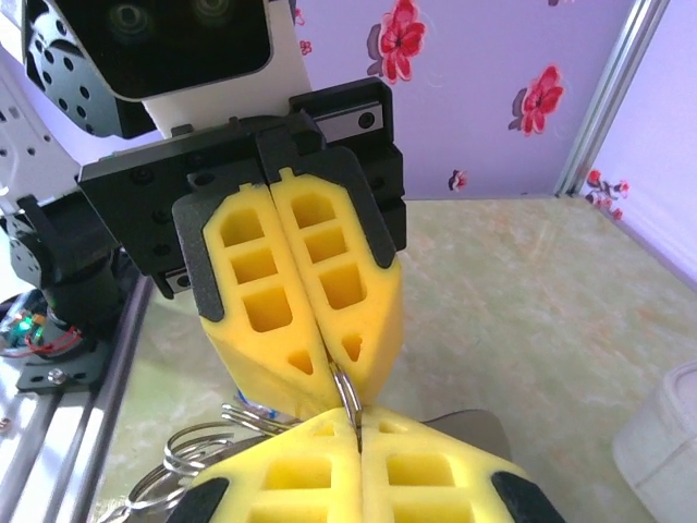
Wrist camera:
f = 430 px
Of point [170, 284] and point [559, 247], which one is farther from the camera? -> point [559, 247]
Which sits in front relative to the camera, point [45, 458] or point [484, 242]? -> point [45, 458]
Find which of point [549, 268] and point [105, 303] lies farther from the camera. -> point [549, 268]
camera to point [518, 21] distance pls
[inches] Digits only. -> 25.5
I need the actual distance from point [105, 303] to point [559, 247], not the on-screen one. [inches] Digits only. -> 23.6
